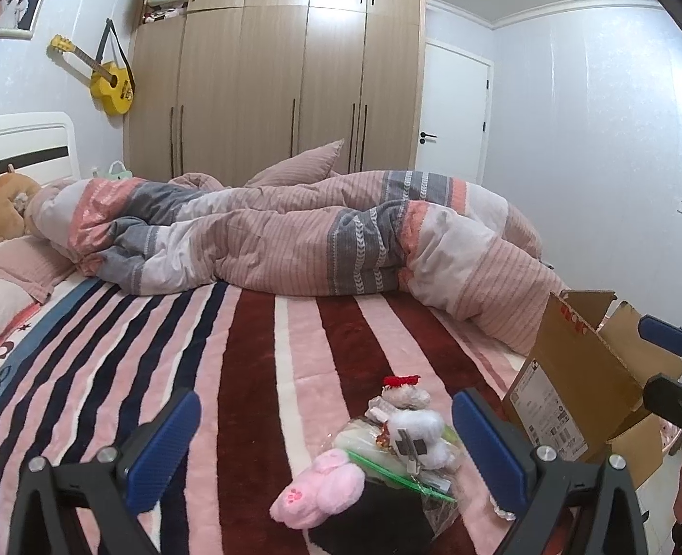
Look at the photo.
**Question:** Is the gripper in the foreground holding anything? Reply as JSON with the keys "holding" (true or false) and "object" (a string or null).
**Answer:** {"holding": false, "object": null}

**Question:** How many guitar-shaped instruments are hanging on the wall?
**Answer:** There is one hanging on the wall.

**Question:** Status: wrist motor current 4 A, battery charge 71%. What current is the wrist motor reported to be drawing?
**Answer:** 4 A

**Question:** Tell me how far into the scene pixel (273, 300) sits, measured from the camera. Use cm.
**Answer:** ~56.4 centimeters

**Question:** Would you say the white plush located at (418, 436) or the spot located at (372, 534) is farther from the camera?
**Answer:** The white plush

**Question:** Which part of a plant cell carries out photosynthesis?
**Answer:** The chloroplast

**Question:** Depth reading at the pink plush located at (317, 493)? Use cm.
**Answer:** ~17.1 centimeters

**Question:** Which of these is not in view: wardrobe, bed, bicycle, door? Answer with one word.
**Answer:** Bicycle

